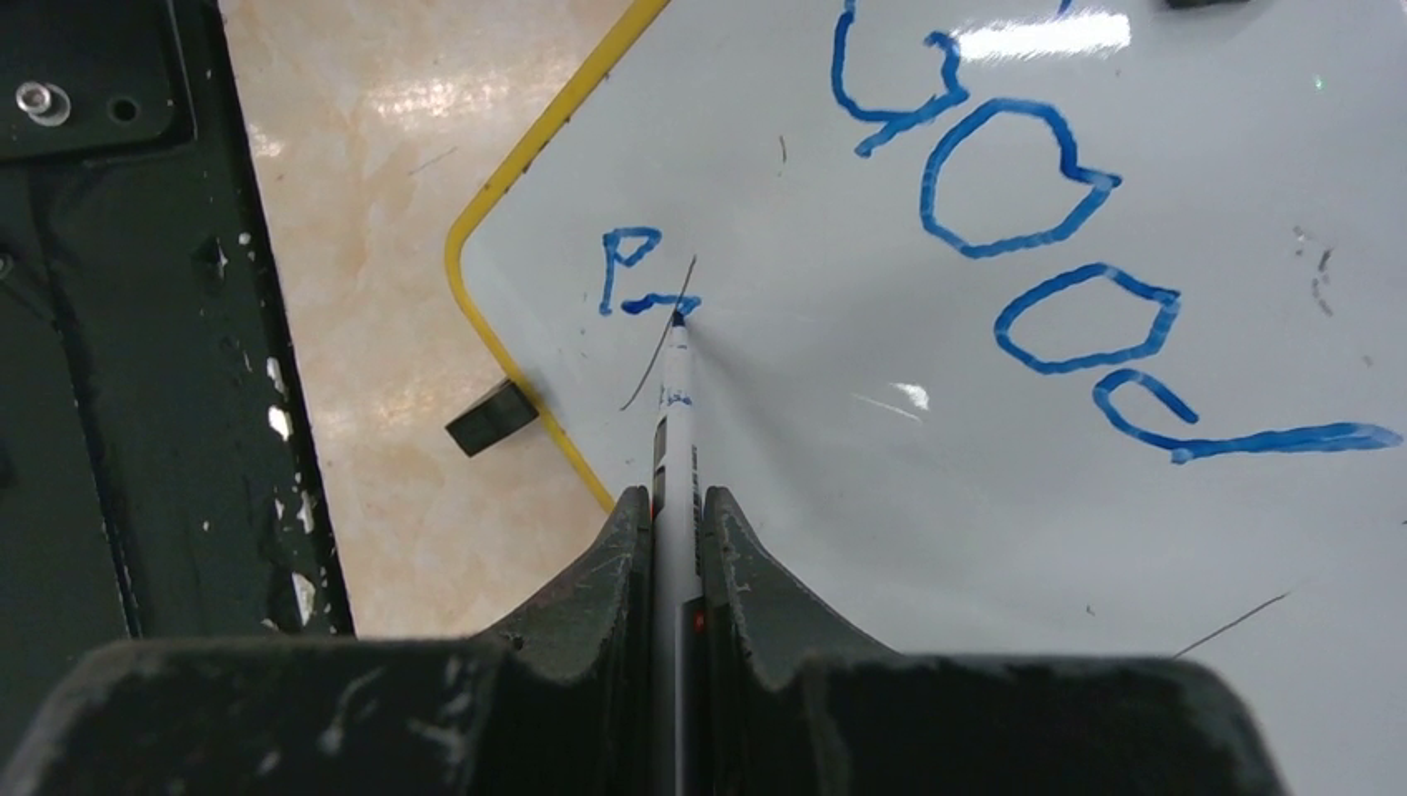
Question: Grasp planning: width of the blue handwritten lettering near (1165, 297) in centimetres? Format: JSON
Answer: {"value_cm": 1.9}

